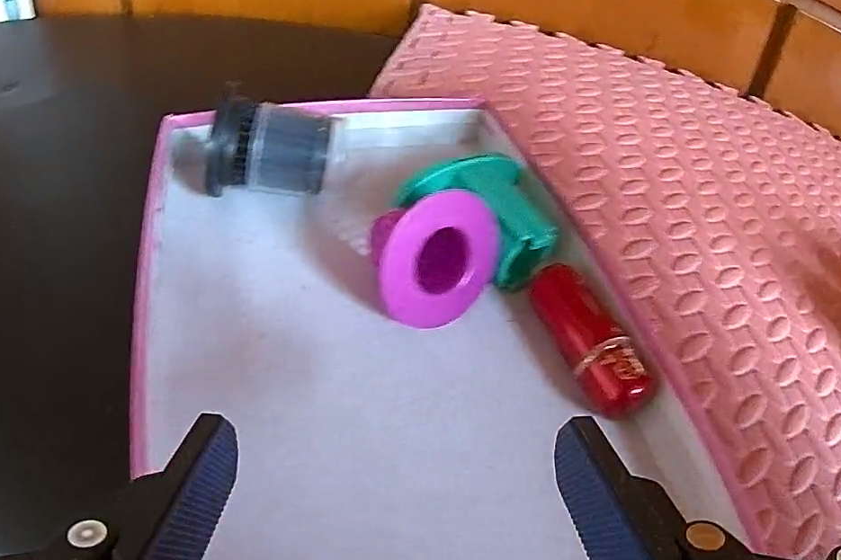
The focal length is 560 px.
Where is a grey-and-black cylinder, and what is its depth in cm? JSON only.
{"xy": [269, 160], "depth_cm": 24.9}
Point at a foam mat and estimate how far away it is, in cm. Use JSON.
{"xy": [714, 205], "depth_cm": 33.3}
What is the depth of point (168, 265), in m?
0.236
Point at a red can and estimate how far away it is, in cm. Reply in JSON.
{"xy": [593, 362], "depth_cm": 20.3}
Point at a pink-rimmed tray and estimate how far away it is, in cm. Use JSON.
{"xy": [147, 331], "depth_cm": 18.8}
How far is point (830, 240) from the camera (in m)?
0.329
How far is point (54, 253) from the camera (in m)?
0.285
